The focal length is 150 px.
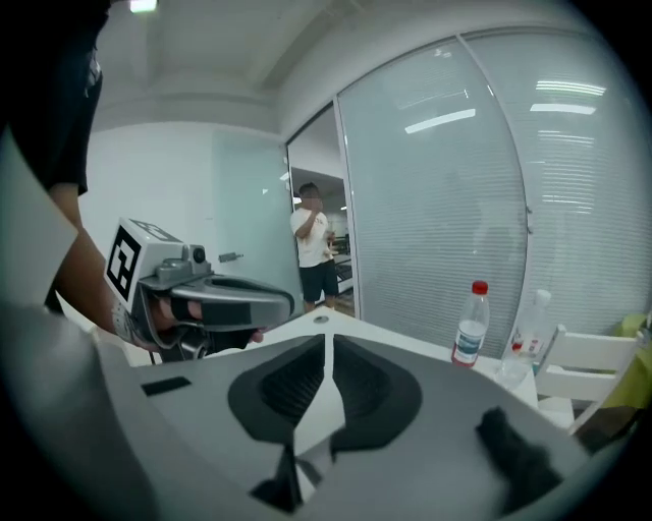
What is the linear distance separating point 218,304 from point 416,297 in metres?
1.075

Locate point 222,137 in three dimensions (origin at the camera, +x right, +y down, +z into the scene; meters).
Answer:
(-1.127, -1.304, 1.177)

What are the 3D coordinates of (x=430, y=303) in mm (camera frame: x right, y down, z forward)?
(647, 277, 856)

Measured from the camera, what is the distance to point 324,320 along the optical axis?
0.619 m

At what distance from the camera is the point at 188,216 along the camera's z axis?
109.7 cm

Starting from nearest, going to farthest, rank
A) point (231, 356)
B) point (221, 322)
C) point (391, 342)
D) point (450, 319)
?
point (231, 356)
point (221, 322)
point (391, 342)
point (450, 319)

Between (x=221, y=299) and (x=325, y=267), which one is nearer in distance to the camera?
(x=221, y=299)

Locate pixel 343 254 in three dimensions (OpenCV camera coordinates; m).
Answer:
(0.318, -0.115, 3.224)

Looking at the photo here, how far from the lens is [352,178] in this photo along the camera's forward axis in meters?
1.109

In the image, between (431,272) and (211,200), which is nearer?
(431,272)

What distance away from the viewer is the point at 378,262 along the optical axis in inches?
42.98

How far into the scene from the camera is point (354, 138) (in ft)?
3.343

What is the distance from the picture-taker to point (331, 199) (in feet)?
10.358

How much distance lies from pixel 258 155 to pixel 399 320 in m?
2.165

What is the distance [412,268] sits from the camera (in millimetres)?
917

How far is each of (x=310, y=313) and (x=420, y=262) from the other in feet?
2.369

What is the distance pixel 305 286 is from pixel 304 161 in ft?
5.770

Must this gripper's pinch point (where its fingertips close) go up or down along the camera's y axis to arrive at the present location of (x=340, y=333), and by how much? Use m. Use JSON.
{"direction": "down", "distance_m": 0.209}

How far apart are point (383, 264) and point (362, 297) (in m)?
0.364

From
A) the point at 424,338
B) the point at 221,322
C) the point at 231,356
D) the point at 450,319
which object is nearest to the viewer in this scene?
the point at 231,356

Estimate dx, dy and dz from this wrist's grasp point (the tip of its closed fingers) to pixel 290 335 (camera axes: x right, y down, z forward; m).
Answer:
(-0.135, 0.228, 0.426)

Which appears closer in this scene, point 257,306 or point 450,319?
point 257,306

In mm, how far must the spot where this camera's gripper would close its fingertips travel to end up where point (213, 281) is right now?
129

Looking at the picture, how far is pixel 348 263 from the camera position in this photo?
10.898ft

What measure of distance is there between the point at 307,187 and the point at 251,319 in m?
1.630

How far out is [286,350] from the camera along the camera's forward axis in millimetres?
80

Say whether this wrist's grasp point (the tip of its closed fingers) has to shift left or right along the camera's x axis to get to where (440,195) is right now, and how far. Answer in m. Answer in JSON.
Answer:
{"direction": "right", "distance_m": 0.633}
